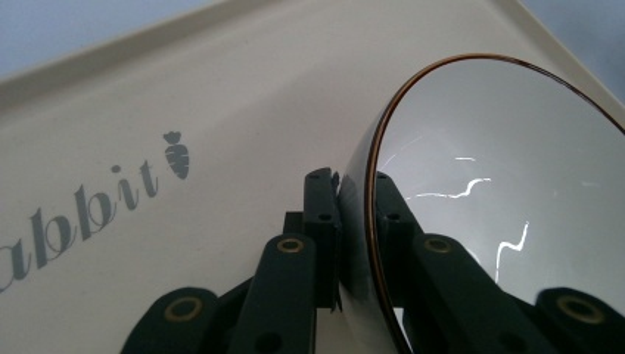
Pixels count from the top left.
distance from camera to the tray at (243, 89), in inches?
Close to 6in.
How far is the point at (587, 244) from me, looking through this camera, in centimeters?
Close to 10cm.
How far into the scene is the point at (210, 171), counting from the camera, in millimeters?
126mm, roughly.
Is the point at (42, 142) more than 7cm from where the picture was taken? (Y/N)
Y.
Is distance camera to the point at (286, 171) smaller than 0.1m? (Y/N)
N.
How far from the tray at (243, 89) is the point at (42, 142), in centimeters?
That's roughly 8cm.
